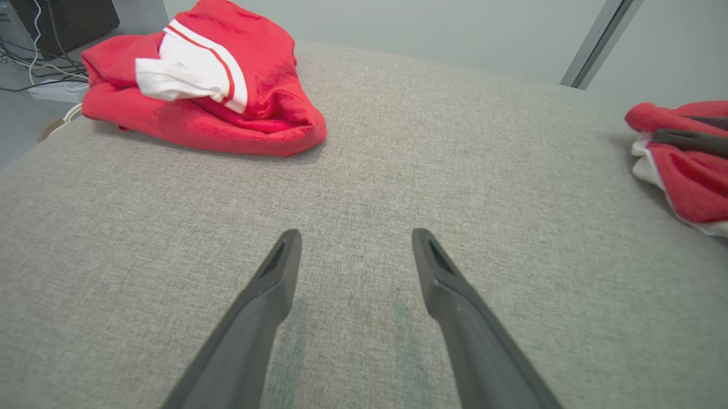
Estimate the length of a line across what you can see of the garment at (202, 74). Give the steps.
Real size ≈ 18.4 cm
Opposite edges: (86, 66), (298, 81)
Apparent size = √((298 − 86)² + (81 − 66)²) = 213 px
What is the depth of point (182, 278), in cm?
13.3
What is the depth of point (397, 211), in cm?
16.5
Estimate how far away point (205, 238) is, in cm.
14.6
